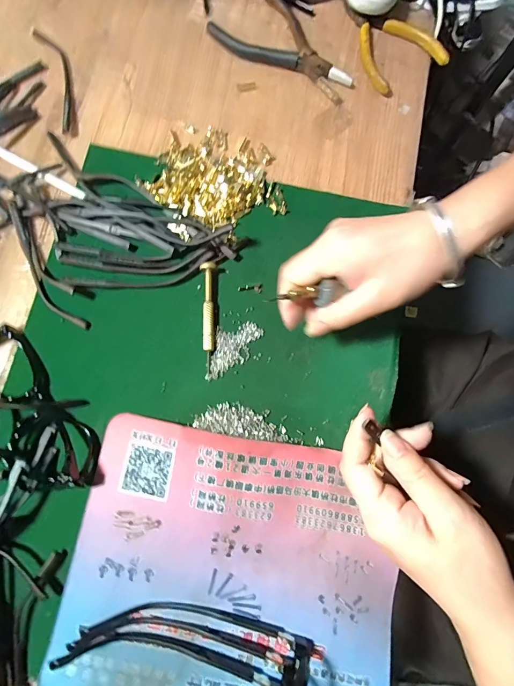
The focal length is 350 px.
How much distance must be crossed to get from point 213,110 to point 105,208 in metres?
0.147

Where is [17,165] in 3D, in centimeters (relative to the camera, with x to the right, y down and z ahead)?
(-22.2, -16.5, 32.3)

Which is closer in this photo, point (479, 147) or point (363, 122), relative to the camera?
point (363, 122)

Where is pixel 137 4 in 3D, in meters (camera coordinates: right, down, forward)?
(-0.126, -0.356, 0.367)

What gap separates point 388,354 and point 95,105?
370 millimetres

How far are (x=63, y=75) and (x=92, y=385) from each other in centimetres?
31.3

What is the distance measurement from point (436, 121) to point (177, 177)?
115.5 cm

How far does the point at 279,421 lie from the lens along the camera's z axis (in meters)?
0.286

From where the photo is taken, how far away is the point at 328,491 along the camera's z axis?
272 millimetres

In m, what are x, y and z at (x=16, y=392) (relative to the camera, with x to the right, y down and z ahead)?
(-0.192, 0.039, 0.278)

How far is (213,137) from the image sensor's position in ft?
1.119

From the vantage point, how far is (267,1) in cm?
37.0

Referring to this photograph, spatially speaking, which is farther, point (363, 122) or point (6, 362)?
point (363, 122)

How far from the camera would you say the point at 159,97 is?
352mm

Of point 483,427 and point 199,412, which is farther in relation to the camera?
point 483,427

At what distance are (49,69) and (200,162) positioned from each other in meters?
0.192

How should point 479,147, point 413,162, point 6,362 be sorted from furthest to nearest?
1. point 479,147
2. point 413,162
3. point 6,362

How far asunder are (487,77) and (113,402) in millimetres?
1233

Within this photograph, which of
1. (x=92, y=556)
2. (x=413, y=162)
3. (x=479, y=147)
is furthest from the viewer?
(x=479, y=147)

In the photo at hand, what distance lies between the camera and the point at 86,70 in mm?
352

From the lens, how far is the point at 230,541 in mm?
263

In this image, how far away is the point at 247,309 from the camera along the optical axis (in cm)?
30.3

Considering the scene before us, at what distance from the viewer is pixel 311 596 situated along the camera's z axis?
0.257m
